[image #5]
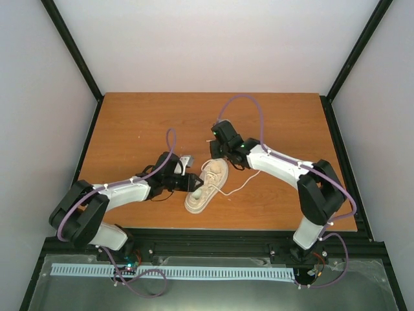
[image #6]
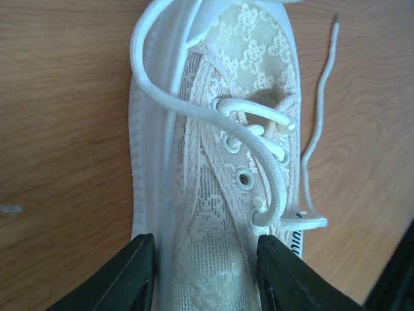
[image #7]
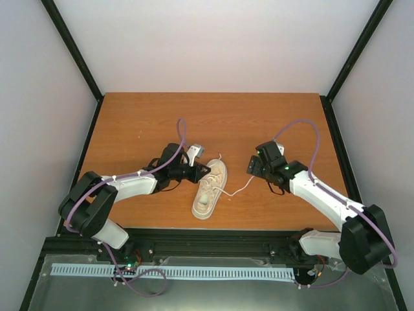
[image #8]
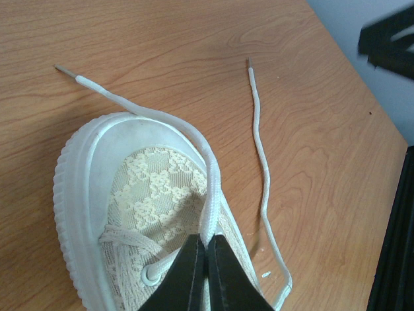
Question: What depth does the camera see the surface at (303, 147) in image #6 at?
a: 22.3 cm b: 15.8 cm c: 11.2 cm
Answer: a

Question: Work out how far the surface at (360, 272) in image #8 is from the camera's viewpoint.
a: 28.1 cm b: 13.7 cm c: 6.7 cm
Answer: a

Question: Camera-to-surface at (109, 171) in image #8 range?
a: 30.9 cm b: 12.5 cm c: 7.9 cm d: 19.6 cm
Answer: b

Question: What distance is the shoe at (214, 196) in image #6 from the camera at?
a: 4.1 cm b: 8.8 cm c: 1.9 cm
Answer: b

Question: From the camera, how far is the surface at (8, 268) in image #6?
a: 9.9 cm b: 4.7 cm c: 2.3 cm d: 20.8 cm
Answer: a

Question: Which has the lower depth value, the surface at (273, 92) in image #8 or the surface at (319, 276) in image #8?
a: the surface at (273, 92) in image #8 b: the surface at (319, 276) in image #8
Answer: b

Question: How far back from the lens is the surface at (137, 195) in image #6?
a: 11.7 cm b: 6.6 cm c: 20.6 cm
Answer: a

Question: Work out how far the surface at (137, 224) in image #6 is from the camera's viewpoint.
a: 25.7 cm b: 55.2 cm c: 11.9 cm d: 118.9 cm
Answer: c

